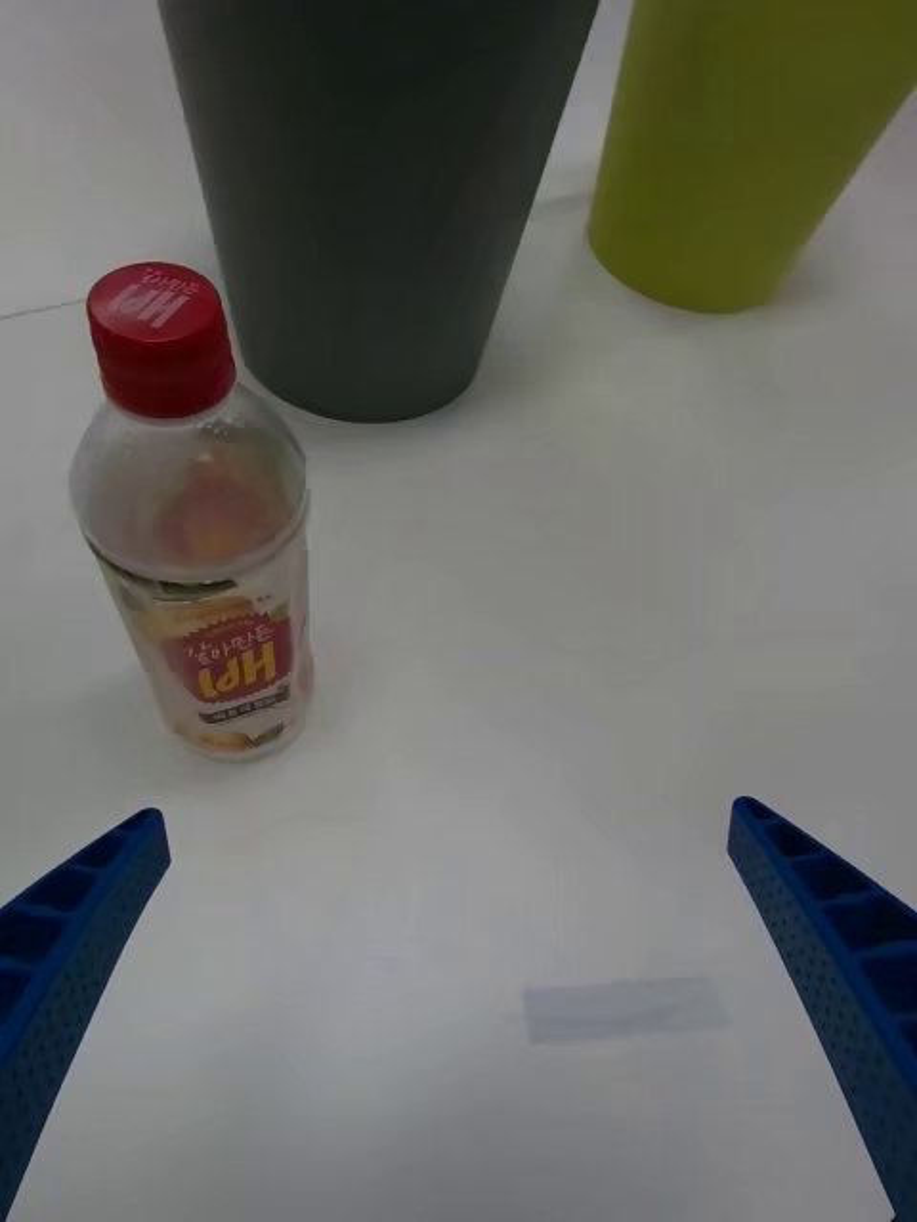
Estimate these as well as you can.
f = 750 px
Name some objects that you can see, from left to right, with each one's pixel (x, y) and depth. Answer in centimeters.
plastic bottle: [190, 493]; 19.7 cm
dark gray bin: [371, 170]; 30.9 cm
yellow-green bin: [734, 128]; 44.3 cm

